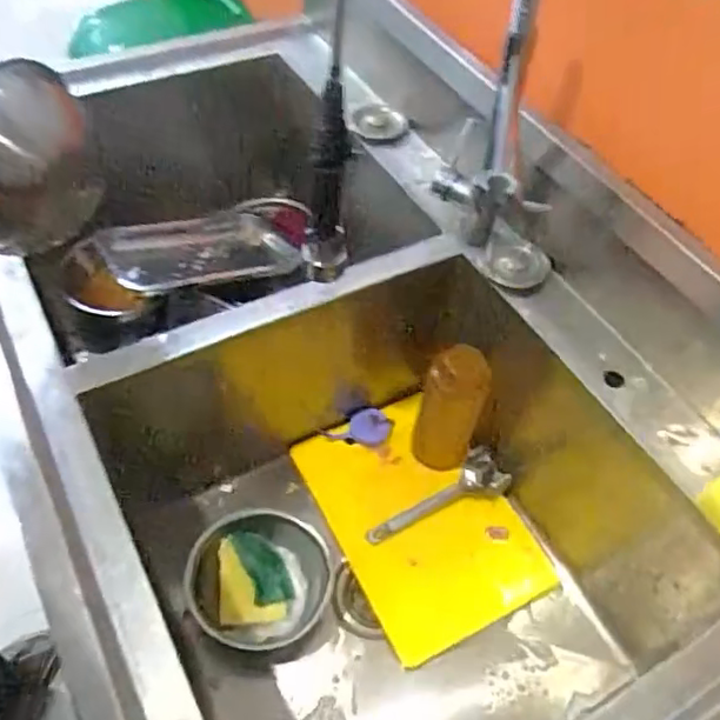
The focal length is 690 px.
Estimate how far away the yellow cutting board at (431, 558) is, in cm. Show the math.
Endpoints: (387, 405), (500, 619)
Actual size ≈ 34.6 cm
Size in pixels = √((500 - 387)² + (619 - 405)²) = 242 px
Depth = focal length · actual size / size in pixels = 690 · 34.6 / 242 = 98.7 cm
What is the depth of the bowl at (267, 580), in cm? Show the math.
Endpoints: (183, 580), (333, 580)
Actual size ≈ 19.4 cm
Size in pixels = 333 - 183 = 150 px
Depth = focal length · actual size / size in pixels = 690 · 19.4 / 150 = 89.2 cm
